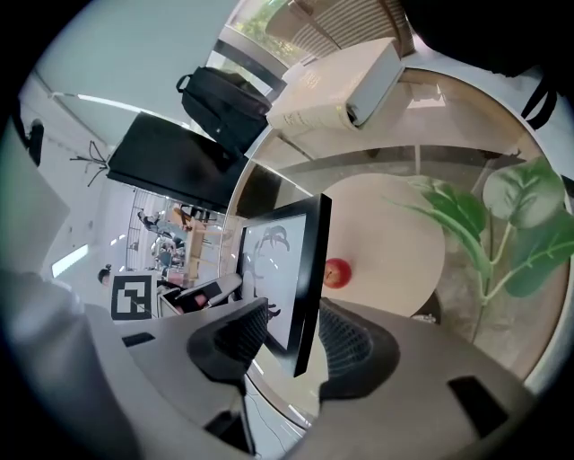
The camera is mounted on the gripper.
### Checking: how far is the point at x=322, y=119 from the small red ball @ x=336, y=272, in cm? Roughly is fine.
Around 32 cm.

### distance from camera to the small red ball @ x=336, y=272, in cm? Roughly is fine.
Around 33 cm.

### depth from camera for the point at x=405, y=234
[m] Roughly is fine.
Around 0.27 m.

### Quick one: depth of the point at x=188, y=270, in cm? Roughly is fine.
Around 140 cm.

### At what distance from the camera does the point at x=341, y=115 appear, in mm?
Around 120 mm.

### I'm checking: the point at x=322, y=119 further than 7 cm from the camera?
Yes.

